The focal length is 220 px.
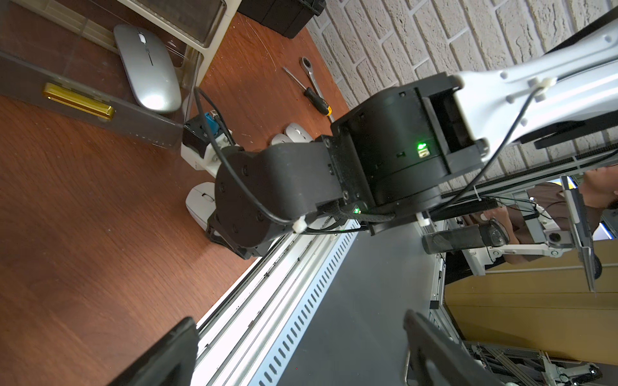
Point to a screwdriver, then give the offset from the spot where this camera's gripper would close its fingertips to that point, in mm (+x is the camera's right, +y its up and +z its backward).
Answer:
[311, 93], offset (18, 293, -442)

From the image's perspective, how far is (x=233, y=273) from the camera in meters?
0.314

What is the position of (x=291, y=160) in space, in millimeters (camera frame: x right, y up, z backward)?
(-7, 19, -118)

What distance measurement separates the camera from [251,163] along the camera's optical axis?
0.129 meters

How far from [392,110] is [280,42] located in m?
0.506

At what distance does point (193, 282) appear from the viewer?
277 millimetres

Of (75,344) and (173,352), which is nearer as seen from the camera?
(173,352)

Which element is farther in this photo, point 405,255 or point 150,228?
point 405,255

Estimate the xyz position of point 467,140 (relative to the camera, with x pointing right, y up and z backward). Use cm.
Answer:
(11.0, 3.7, -14.6)

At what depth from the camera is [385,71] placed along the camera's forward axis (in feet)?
2.093

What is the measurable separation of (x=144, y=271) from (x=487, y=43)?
78.7 centimetres

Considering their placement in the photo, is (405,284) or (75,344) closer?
(75,344)

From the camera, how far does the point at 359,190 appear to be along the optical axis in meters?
0.162

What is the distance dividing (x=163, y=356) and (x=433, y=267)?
0.911 meters

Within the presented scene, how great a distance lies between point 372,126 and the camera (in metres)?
0.154

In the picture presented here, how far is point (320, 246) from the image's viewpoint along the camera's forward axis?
0.439 meters

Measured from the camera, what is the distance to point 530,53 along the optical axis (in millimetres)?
485

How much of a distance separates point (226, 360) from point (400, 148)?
0.310 metres
